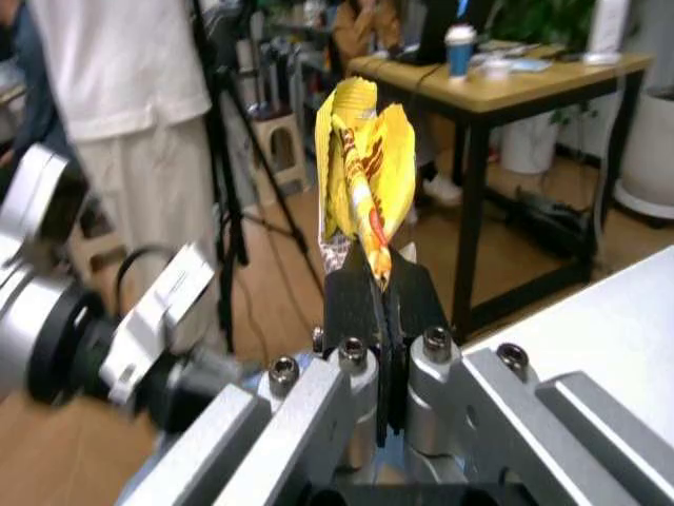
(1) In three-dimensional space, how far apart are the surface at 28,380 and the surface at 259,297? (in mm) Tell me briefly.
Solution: Around 1479 mm.
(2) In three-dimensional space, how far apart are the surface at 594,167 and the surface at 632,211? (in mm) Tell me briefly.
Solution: Around 473 mm.
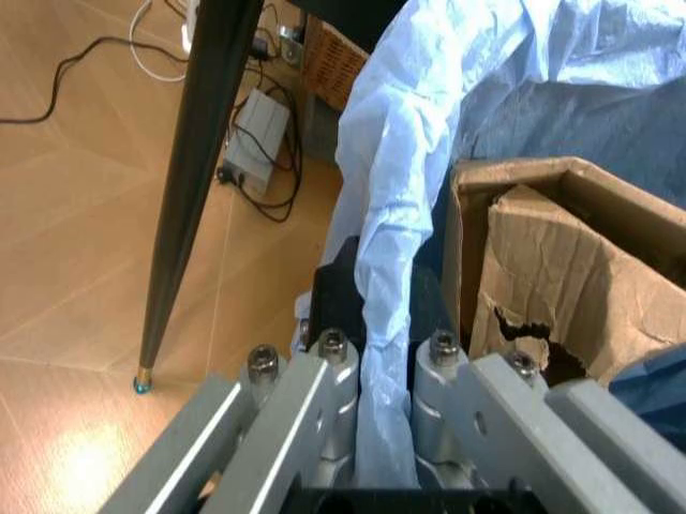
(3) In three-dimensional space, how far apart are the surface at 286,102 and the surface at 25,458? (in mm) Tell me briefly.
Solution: Around 964 mm.
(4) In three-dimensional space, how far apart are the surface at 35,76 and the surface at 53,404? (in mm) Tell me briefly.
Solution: Around 622 mm.
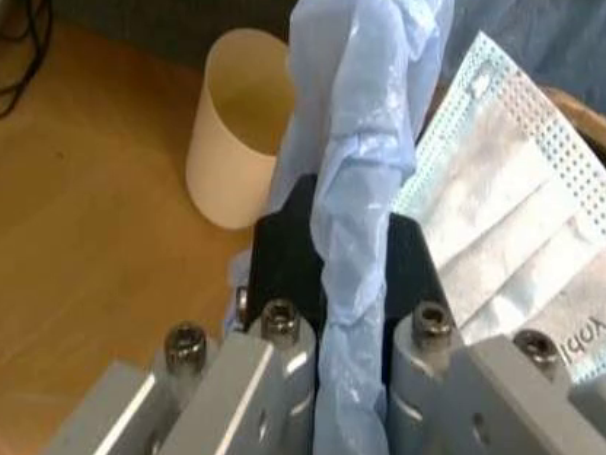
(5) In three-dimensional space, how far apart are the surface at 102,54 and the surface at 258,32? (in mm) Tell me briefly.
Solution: Around 375 mm.
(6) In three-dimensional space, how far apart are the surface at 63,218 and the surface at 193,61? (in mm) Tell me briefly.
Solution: Around 405 mm.
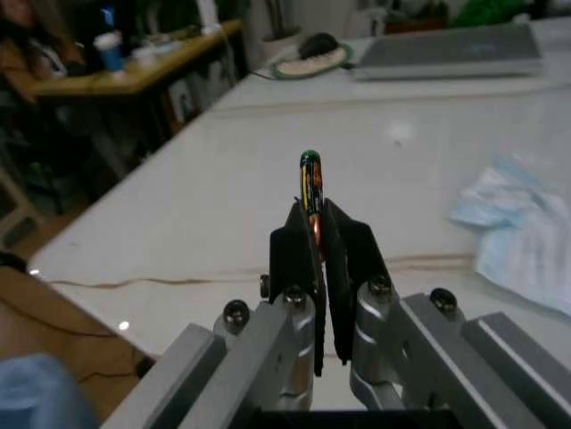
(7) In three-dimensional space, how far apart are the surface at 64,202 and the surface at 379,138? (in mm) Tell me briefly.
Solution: Around 2605 mm.
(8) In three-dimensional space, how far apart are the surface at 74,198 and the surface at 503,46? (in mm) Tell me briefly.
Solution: Around 2711 mm.
